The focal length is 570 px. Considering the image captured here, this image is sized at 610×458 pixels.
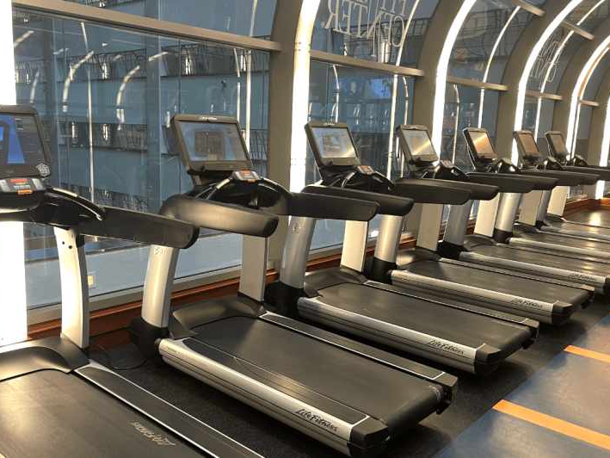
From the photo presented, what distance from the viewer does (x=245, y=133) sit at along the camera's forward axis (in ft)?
15.5

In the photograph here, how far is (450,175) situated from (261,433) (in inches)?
129

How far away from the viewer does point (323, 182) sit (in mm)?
4139

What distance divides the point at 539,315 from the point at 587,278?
3.46ft

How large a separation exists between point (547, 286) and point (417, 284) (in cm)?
96

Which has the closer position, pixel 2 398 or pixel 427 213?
pixel 2 398

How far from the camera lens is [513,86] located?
7.47m

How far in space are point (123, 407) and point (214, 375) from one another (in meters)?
0.50

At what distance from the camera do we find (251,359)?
9.18ft

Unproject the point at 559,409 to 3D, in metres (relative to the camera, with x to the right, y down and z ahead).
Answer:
(1.26, 0.89, 2.86)

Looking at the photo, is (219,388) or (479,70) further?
(479,70)

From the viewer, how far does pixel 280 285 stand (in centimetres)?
390

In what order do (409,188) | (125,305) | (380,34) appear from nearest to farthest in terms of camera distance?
(125,305)
(409,188)
(380,34)

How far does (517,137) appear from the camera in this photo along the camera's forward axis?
261 inches

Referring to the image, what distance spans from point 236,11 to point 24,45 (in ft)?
7.31

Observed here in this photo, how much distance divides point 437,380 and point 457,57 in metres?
5.81

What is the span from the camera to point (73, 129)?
3722 millimetres

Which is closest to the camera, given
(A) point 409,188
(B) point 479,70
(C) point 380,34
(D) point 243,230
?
(D) point 243,230

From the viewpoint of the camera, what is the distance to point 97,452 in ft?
6.43

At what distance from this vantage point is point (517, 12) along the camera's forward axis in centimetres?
719

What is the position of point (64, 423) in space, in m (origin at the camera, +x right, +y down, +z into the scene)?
(-0.89, 0.72, 2.12)

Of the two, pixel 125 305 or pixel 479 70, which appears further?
pixel 479 70

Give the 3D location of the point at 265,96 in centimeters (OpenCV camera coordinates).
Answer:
(-32, -106, 459)
